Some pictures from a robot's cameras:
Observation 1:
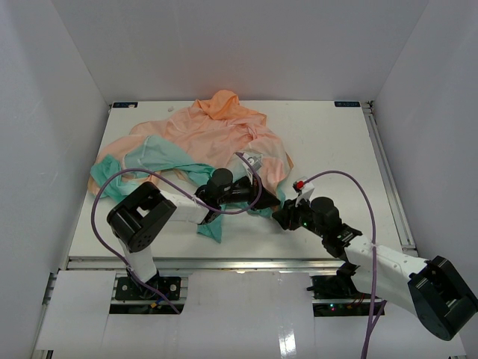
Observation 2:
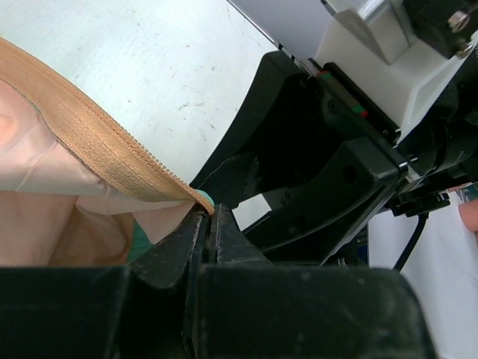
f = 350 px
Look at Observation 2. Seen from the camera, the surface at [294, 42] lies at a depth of 22.8in.
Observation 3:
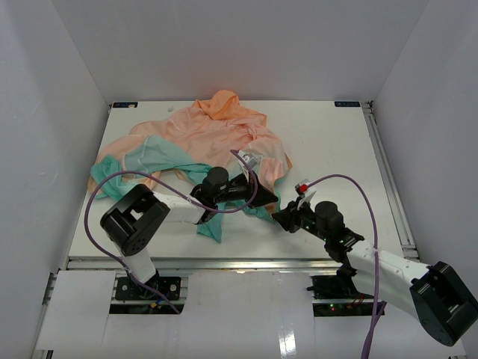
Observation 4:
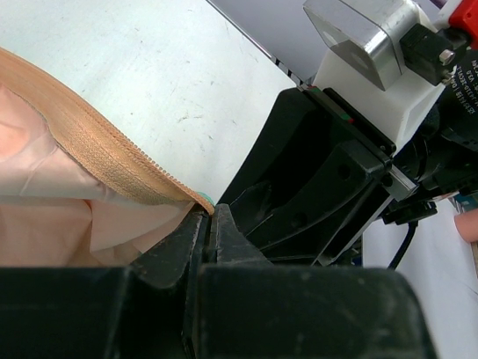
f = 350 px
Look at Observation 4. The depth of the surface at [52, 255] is 8.4in.
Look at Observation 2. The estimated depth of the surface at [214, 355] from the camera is 1.2in.
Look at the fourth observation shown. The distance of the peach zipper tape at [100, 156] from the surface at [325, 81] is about 4.6in.
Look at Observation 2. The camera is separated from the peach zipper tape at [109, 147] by 5.5in.
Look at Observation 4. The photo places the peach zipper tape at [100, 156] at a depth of 5.6in.
